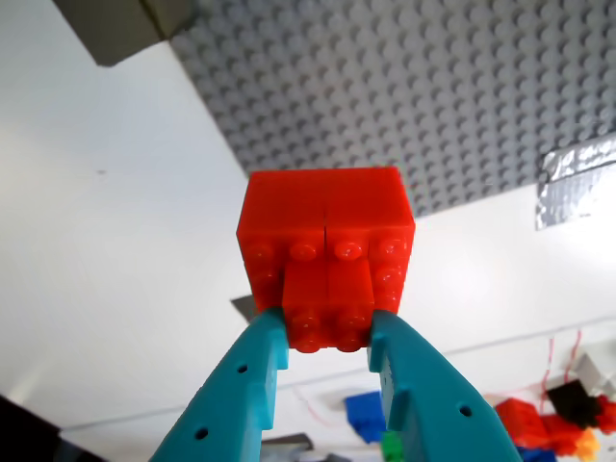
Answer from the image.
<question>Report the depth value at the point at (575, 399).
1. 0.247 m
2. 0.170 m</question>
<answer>1</answer>
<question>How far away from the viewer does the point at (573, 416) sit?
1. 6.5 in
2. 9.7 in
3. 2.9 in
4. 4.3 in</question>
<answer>2</answer>
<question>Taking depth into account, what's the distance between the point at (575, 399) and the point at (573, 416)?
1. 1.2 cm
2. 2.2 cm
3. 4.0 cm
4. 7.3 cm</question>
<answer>1</answer>
